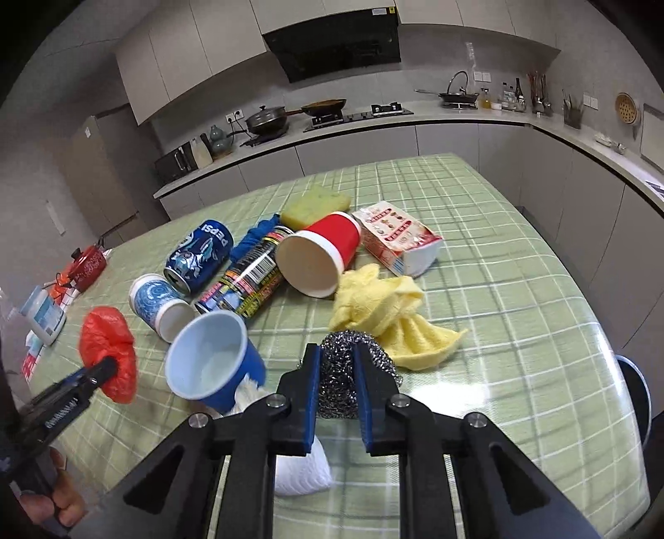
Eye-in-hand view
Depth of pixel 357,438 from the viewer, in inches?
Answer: It's roughly 6.0 inches from the lens.
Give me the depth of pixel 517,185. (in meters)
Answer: It's roughly 1.456 meters from the lens.
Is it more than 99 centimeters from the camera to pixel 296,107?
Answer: yes
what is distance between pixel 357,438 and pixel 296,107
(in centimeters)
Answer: They're about 224.5 centimeters apart.
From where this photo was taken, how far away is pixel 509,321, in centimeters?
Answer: Somewhere near 18.4 centimeters.
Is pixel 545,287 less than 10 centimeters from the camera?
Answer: no
